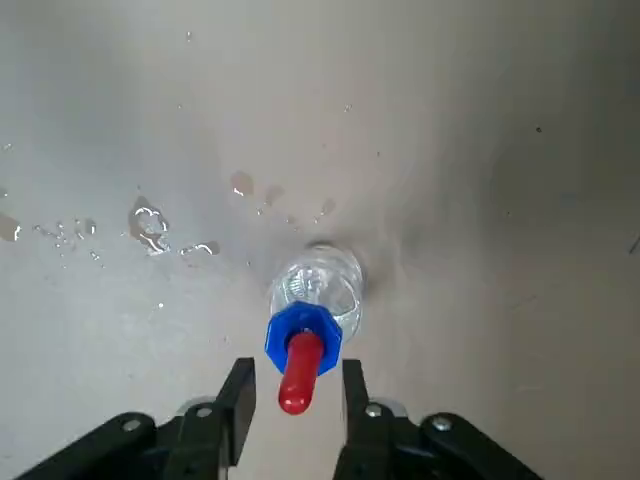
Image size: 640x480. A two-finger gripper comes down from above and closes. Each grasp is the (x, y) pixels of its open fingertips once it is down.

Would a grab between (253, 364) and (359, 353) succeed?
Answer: Yes

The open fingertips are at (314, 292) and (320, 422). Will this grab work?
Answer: Yes

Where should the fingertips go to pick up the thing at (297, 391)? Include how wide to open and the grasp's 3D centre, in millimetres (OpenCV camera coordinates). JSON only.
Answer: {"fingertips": [[246, 354], [365, 349]], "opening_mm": 53, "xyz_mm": [-7, 48, 168]}

